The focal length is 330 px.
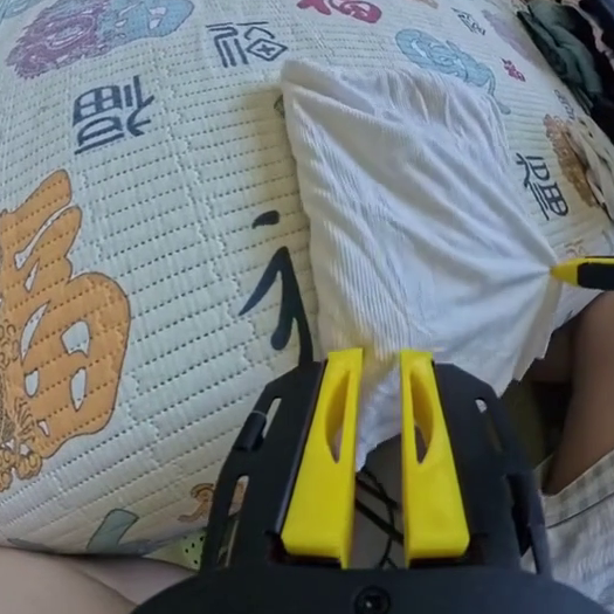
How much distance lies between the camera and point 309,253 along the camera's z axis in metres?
0.19

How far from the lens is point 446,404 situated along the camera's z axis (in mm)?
86

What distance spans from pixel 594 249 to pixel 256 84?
37.7 centimetres

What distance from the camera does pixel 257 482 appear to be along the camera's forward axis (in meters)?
0.07

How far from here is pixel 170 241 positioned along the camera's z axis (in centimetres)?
17.3

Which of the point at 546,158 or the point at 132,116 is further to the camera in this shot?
the point at 546,158

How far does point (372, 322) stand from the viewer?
0.554 ft

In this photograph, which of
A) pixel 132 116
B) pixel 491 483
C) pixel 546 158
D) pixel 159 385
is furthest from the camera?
pixel 546 158

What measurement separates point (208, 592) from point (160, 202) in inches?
7.13

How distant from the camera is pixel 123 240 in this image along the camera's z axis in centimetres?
16.6

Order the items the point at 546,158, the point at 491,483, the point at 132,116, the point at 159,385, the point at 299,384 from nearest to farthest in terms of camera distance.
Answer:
the point at 491,483 < the point at 299,384 < the point at 159,385 < the point at 132,116 < the point at 546,158

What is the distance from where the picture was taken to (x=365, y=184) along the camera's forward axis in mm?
196

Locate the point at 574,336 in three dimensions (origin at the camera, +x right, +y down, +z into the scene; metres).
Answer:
(0.314, 0.027, 0.302)

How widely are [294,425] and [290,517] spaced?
28 mm

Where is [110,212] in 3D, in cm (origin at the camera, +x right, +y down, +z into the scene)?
(-11.1, -5.4, 16.8)

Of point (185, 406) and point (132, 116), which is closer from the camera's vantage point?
point (185, 406)

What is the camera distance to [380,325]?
0.556ft

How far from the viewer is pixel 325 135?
19.8 cm

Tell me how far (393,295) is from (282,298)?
0.06 metres

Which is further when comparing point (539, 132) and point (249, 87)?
point (539, 132)

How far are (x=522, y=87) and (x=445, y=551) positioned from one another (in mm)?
511

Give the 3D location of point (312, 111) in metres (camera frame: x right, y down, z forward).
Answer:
(-0.001, -0.128, 0.198)

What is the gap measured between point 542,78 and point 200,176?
0.54m
